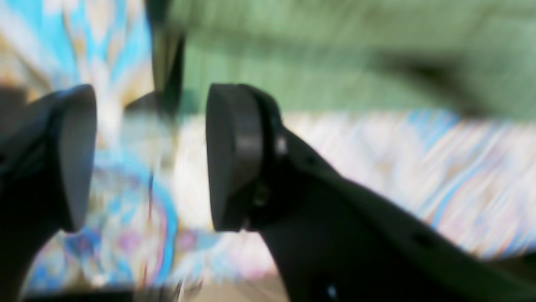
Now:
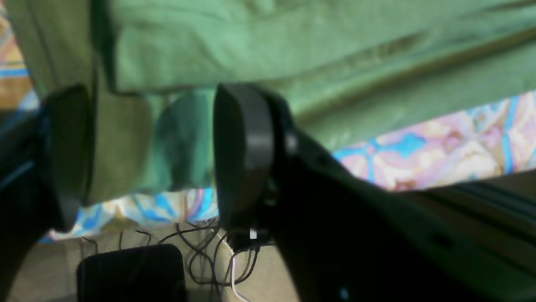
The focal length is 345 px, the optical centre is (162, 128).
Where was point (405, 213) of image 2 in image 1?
on the gripper
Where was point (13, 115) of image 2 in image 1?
out of view
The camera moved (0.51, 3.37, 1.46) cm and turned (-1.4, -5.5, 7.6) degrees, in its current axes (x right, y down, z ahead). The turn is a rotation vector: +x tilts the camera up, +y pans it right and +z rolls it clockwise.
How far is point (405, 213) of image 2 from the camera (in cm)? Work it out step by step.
Same point in image 1: it moves with the camera, so can't triangulate
Estimated depth ~ 6.1 cm
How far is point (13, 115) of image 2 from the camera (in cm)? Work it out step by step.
Same point in image 1: out of view, so can't triangulate
Estimated depth ~ 13.1 cm
